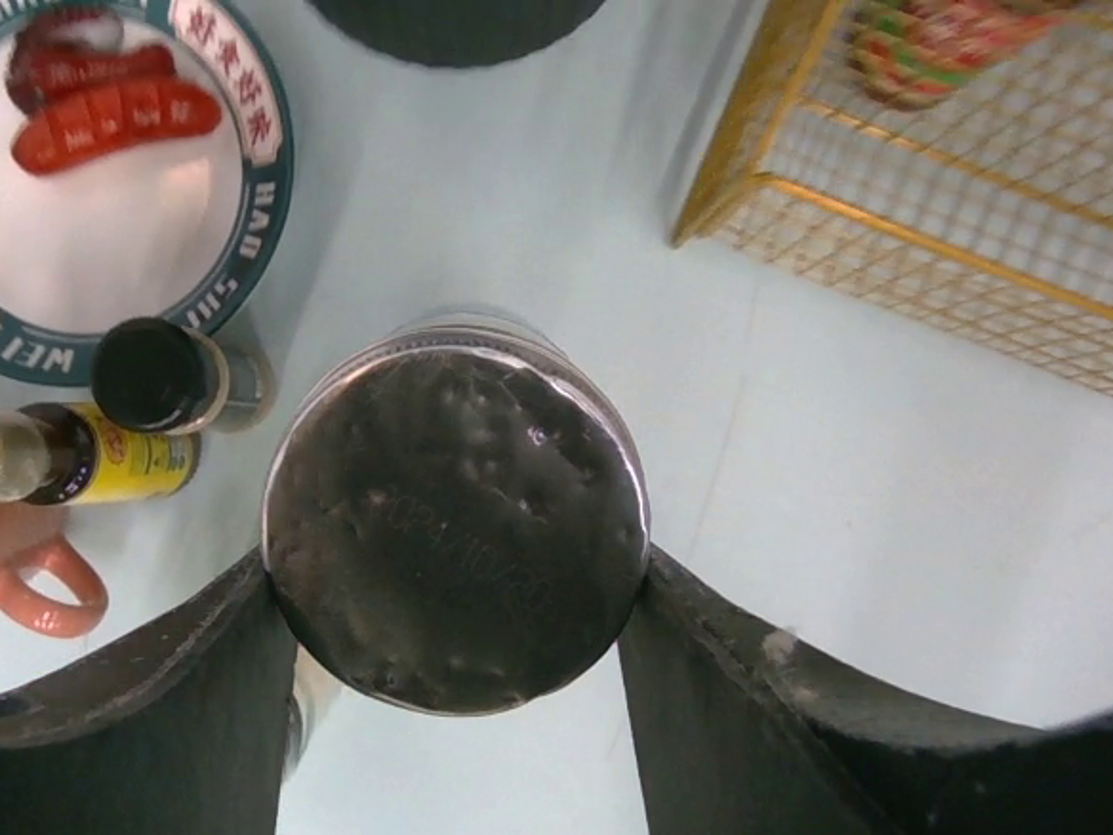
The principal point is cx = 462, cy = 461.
[request] Determine the 3D coordinates of the sauce bottle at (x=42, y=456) in the camera frame, defined as x right, y up, z backward, and express them in inches.
[reply] [-5.2, 0.1, -10.1]
